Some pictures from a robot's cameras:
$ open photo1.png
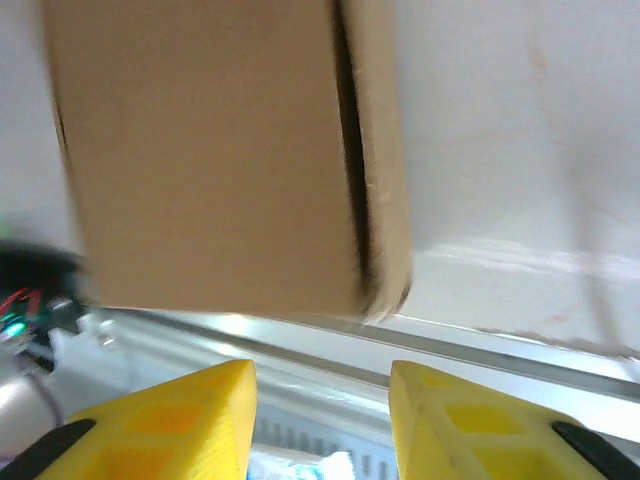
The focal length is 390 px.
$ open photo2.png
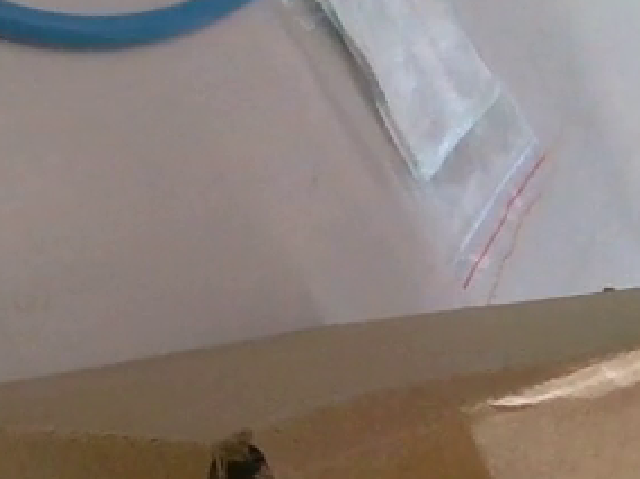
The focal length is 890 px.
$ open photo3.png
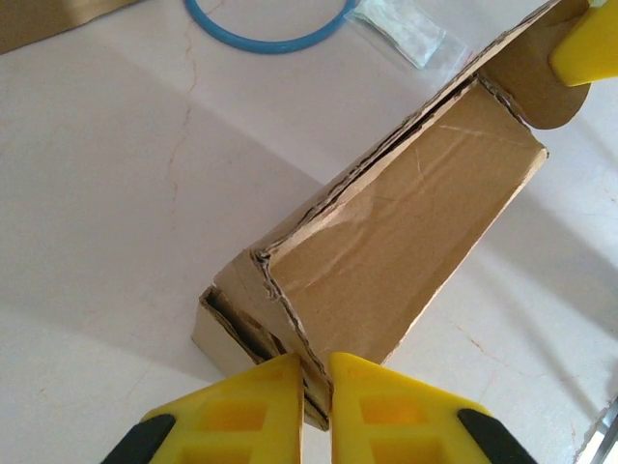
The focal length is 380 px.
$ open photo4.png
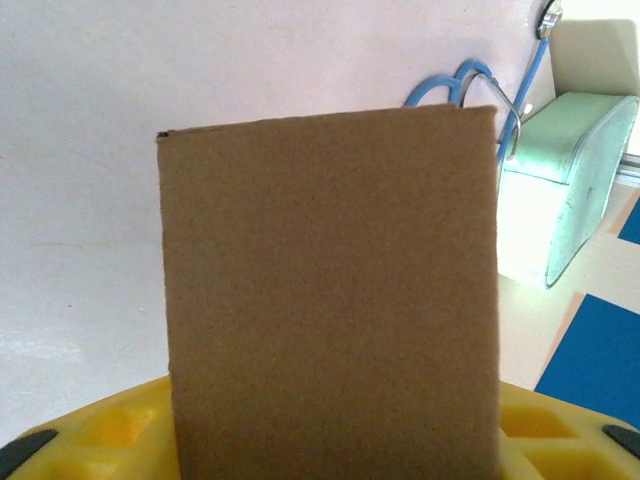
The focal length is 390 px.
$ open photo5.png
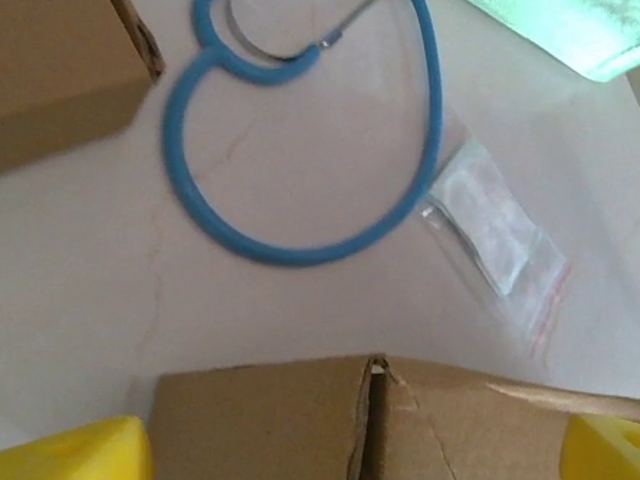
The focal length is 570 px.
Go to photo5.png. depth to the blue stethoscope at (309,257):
28 centimetres
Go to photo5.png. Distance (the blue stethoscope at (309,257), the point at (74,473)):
21 centimetres
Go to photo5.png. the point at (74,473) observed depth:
7 centimetres
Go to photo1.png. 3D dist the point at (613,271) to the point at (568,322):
3 centimetres
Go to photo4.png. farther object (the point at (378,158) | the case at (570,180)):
the case at (570,180)
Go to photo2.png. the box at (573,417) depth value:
10 centimetres
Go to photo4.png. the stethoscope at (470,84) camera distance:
40 centimetres
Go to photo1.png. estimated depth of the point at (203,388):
8 centimetres
